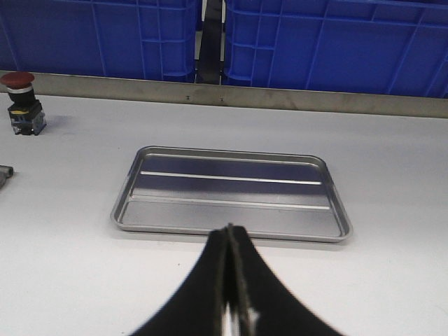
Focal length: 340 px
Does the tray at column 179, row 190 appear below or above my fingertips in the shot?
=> In the shot, the tray at column 179, row 190 is above the fingertips.
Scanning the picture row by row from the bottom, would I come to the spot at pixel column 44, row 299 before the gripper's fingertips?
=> Yes.
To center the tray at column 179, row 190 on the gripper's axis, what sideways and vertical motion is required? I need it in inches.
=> Move 2.1 inches left and 3.8 inches down.
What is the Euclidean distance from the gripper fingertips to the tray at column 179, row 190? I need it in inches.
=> Around 10.8 inches, I'd say.
